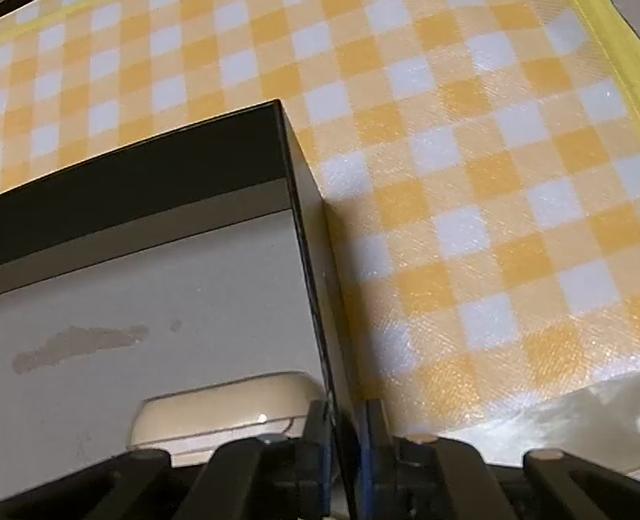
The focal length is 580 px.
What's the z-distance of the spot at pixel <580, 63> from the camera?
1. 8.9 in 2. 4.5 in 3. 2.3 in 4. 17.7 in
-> 1
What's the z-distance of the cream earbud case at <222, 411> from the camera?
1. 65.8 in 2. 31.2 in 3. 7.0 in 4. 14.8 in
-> 3
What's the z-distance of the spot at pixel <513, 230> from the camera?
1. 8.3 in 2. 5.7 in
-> 1
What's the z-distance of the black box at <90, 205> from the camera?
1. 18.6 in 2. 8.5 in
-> 2
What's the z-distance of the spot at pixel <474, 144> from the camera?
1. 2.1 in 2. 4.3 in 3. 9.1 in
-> 3
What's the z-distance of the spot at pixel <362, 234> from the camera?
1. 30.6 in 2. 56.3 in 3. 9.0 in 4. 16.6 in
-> 3
